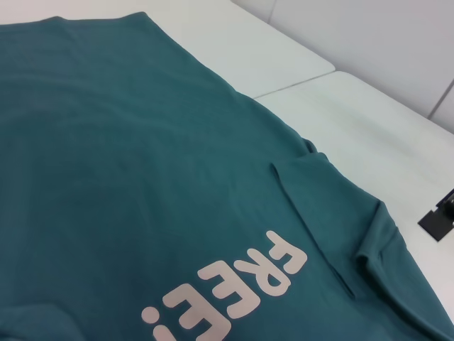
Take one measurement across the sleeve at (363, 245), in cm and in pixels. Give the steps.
Physical size: about 22.4 cm
Edges: (306, 155), (415, 327)
Size in pixels = sqrt((415 - 306)^2 + (327 - 155)^2) = 204 px
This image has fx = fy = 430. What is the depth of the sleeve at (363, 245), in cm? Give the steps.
Depth = focal length * physical size / size in pixels = 430 * 22.4 / 204 = 47.2 cm
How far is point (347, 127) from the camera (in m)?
0.661
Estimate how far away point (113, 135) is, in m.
0.474
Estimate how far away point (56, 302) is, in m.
0.311
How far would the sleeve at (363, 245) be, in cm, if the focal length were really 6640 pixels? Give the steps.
Depth = focal length * physical size / size in pixels = 6640 * 22.4 / 204 = 729.1 cm
